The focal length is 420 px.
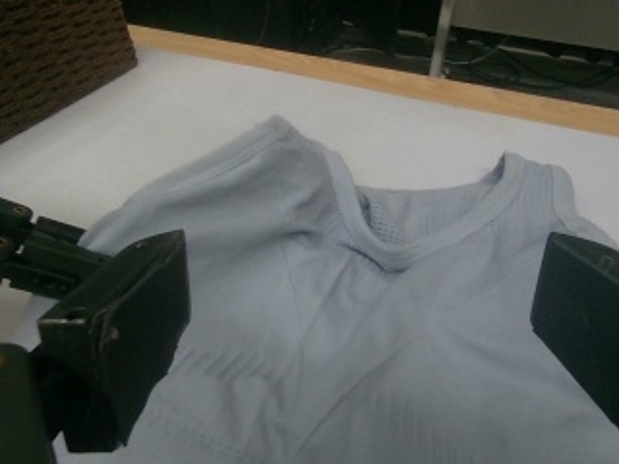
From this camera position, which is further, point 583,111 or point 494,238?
point 583,111

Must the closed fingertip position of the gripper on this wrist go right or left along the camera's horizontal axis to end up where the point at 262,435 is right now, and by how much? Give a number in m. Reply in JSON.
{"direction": "left", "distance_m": 0.034}

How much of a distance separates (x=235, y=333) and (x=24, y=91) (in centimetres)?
31.8

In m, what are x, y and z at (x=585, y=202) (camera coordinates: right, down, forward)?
(0.207, -0.023, 0.310)

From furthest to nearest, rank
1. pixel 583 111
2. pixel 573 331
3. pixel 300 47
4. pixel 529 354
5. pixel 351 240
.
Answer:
pixel 300 47 > pixel 583 111 > pixel 351 240 > pixel 529 354 > pixel 573 331

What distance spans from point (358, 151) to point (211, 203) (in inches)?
6.77

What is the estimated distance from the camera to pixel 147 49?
1.714 feet

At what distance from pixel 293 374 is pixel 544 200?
215mm

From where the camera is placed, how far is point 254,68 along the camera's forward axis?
47.8 centimetres

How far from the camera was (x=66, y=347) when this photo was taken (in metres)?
0.062

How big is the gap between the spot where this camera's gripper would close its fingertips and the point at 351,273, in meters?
0.158

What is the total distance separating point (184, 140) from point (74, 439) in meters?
0.341

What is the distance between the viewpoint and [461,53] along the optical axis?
1.866 meters

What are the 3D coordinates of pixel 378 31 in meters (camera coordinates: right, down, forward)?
(0.302, -0.880, 1.835)

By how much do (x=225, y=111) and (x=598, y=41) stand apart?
5.121 feet

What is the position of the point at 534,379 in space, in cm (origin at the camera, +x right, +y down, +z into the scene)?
(11.8, 7.7, 21.6)

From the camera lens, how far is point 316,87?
1.457 ft

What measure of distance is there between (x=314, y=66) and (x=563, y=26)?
1351 millimetres

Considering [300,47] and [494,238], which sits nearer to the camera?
[494,238]

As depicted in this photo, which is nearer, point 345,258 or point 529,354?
point 529,354

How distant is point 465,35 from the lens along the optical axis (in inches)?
74.18

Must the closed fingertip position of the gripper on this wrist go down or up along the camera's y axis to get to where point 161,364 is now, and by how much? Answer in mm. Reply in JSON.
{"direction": "down", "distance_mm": 18}

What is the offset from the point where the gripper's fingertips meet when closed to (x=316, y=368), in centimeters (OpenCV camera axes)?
(-0.8, 6.5, 11.3)

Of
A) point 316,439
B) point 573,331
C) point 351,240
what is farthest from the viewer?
point 351,240

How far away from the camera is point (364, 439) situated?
199 mm

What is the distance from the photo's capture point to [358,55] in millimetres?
1916

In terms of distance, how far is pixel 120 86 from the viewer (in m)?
0.456
